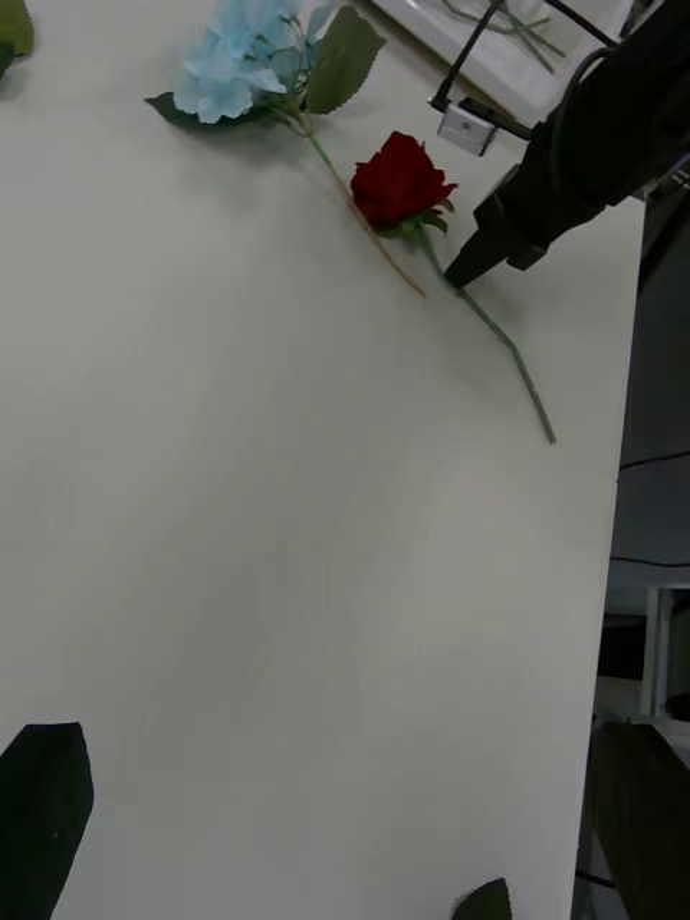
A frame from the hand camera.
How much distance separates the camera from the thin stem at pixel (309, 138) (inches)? Roughly 19.6 in.
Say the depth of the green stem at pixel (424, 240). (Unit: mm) Roughly 532 mm.
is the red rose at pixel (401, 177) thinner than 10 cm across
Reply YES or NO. YES.
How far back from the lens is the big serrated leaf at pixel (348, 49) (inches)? Roughly 20.0 in.
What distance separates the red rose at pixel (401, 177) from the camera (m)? Roughly 0.472 m.
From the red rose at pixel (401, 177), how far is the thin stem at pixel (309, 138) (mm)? Roughly 96 mm.
